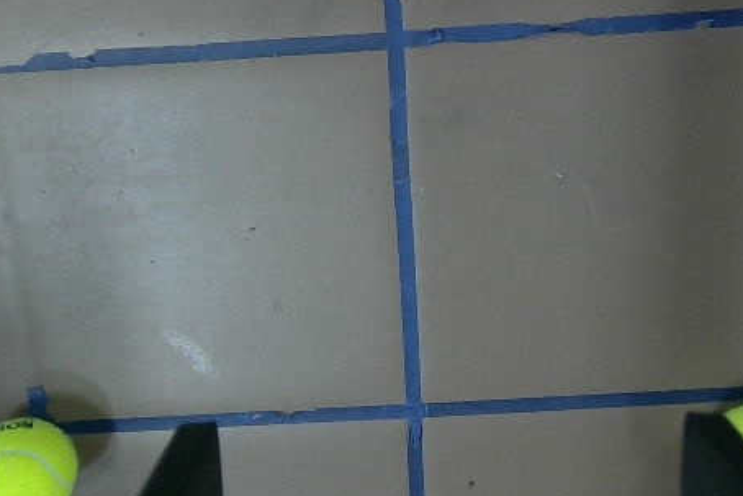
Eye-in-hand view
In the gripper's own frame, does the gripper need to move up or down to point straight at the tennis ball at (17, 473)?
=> down
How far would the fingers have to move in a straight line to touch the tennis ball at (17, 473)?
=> 384 mm
